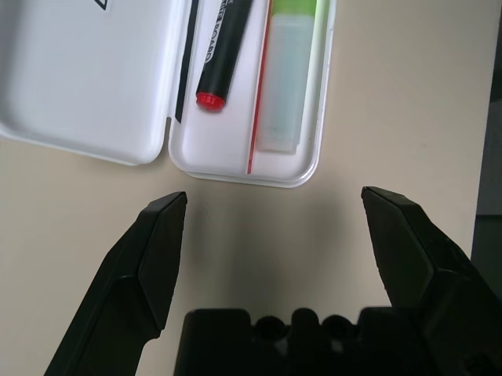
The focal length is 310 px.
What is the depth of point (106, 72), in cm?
14.9
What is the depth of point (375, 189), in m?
0.11
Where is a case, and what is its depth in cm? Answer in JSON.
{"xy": [96, 72], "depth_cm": 14.5}
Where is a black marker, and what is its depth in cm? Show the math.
Location: (215, 82)
Opposite edges: (208, 49), (236, 57)
Span in the image = √((236 - 208)² + (57 - 49)²) = 29 px
Actual span ≈ 1.6 cm
Depth = focal length · actual span / span in the image = 310 · 1.6 / 29 = 17.1 cm
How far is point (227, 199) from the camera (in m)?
0.18
